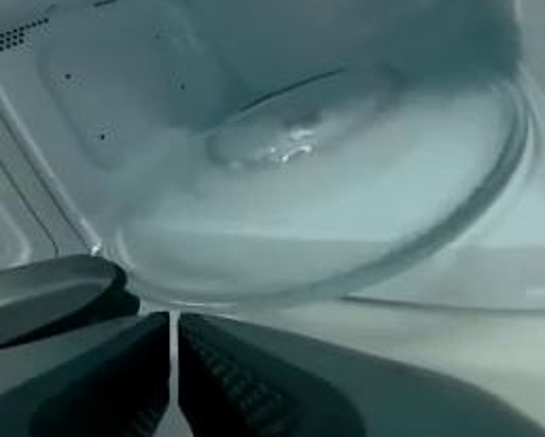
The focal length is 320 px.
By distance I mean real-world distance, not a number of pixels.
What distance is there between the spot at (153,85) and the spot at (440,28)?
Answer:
roughly 29 centimetres
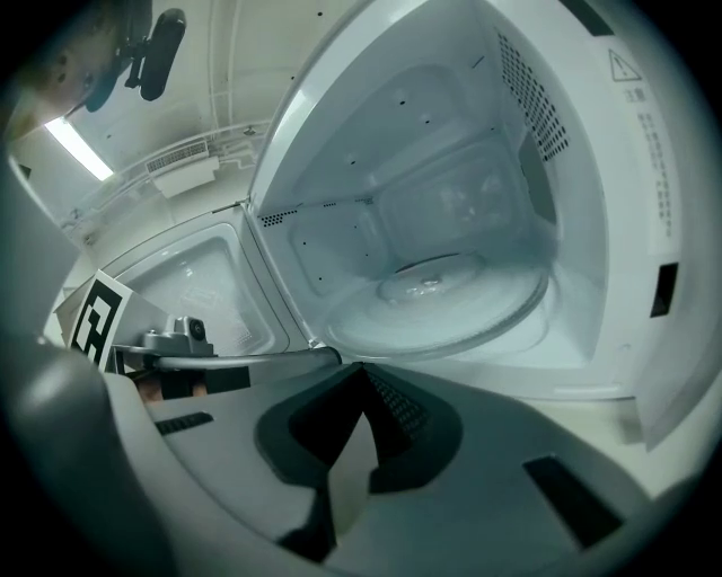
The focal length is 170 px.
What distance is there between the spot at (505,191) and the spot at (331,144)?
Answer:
roughly 26 centimetres
